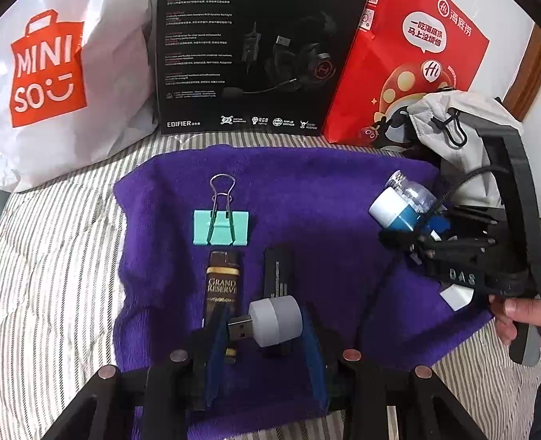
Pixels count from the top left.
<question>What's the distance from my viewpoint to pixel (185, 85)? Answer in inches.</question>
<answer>9.0in</answer>
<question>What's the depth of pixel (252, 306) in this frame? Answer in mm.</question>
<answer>108mm</answer>
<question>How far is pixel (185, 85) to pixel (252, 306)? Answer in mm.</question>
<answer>238mm</answer>
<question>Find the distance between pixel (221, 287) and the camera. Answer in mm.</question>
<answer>156mm</answer>
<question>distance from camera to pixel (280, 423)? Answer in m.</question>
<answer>0.115m</answer>
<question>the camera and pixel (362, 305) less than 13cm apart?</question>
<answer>Nope</answer>
